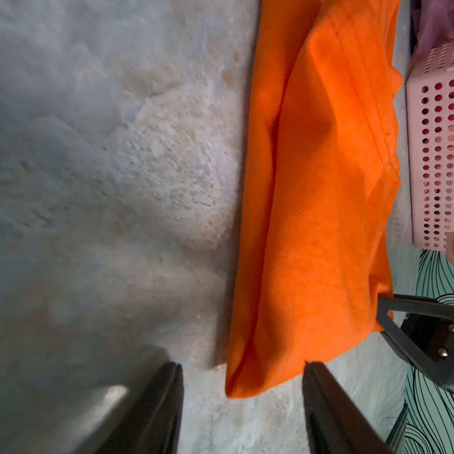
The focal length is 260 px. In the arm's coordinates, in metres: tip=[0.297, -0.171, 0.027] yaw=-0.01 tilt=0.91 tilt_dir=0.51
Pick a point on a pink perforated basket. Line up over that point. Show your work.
Pink perforated basket: pixel (445, 82)
Going straight down, the gripper lands at: (208, 355)
Offset right in the image: about 0.360 m
Offset up in the image: about 0.212 m
Image right, in the arm's axes = (cos(yaw), sin(yaw)) = (cos(-0.01), sin(-0.01)) = (1.000, -0.010)
Image up, in the arm's axes = (-sin(yaw), cos(yaw)) = (0.010, 1.000)
Move = offset right * image right + offset up * image up = 0.360 * (1.000, -0.010) + 0.212 * (0.010, 1.000) = (0.362, 0.208) m
New position = tip + move = (0.297, -0.171) + (0.362, 0.208) = (0.659, 0.037) m
Length of the move = sqrt(0.362^2 + 0.208^2) = 0.418 m
Lined up to begin with (within 0.02 m)? 0.418 >= 0.02, so no
